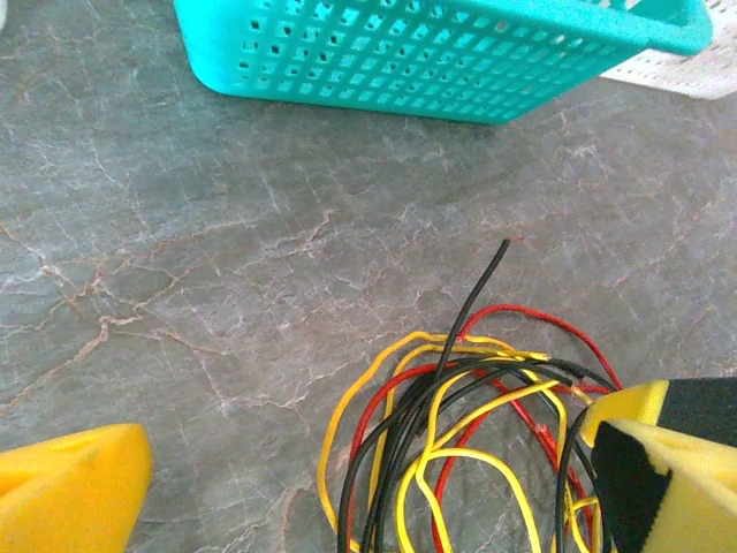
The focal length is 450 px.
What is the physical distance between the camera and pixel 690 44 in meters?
0.197

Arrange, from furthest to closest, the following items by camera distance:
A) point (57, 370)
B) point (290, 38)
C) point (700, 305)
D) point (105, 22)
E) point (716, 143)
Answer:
point (716, 143) > point (700, 305) > point (105, 22) > point (290, 38) > point (57, 370)

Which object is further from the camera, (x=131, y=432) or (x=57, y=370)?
(x=57, y=370)

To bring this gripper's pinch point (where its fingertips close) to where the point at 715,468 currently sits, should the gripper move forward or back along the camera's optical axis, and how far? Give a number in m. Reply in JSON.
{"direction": "back", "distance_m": 0.024}

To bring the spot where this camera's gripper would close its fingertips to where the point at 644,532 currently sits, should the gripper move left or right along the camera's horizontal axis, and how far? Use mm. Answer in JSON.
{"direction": "right", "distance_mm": 48}

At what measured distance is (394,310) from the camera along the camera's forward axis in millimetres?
215

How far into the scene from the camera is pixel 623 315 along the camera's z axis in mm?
274

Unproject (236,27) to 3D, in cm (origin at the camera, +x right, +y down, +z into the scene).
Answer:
(-4.7, -9.3, 16.8)

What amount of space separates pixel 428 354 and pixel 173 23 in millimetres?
208

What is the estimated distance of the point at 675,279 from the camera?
0.308 metres

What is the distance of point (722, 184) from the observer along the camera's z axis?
37.9cm

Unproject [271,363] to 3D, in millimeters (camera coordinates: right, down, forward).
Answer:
(-37, 35, 185)

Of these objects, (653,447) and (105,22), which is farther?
(105,22)

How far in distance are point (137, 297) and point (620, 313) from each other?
0.865 feet

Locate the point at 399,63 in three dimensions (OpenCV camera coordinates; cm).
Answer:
(1.6, -9.6, 20.3)

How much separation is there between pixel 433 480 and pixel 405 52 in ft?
0.607

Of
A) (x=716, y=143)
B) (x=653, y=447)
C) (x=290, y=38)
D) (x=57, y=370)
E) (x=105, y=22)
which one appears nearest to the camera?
(x=653, y=447)

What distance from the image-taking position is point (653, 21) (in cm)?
18.9

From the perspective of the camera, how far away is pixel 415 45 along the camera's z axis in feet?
0.622

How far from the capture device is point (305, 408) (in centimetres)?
18.3

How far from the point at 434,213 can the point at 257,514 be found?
0.166 m

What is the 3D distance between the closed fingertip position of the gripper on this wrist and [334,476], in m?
0.096

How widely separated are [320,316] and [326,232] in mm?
42

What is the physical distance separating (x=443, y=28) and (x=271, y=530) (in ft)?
0.665

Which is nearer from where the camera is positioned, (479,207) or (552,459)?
(552,459)

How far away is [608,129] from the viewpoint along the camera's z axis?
0.342 m

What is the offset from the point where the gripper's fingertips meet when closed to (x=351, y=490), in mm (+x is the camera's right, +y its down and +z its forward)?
(-5, 43, 71)
